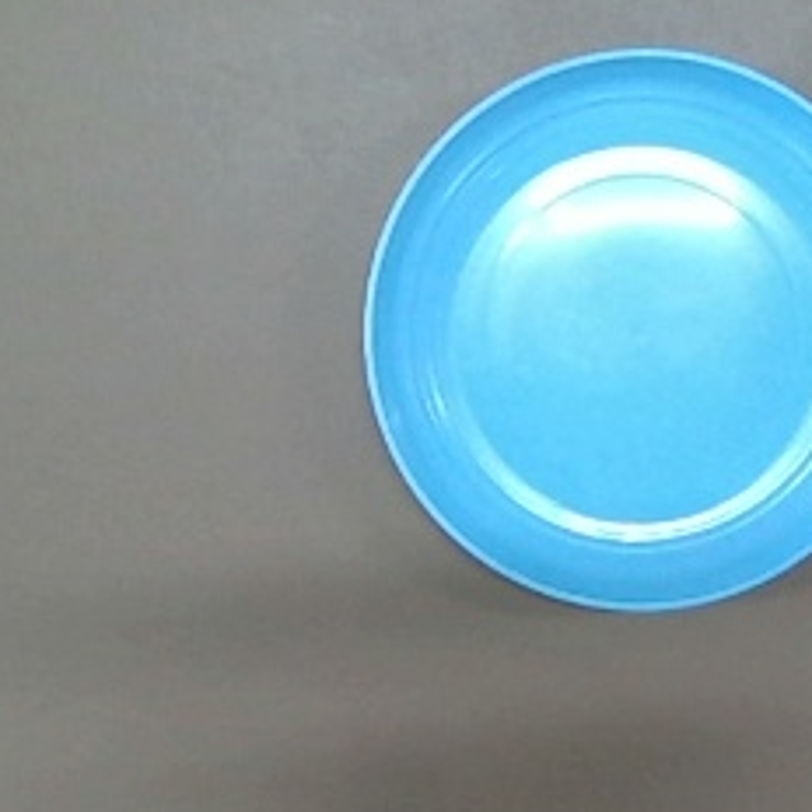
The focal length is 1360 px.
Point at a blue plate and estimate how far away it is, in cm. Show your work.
Pixel: (649, 320)
Opposite edges: (644, 54), (644, 607)
Span in the image = 607 - 54 = 553 px
Physical span ~ 19.5 cm
Distance from the camera = focal length * physical span / span in the image = 1360 * 19.5 / 553 = 48.0 cm
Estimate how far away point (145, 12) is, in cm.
48.3
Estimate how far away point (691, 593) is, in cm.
49.8
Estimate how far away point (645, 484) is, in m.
0.508
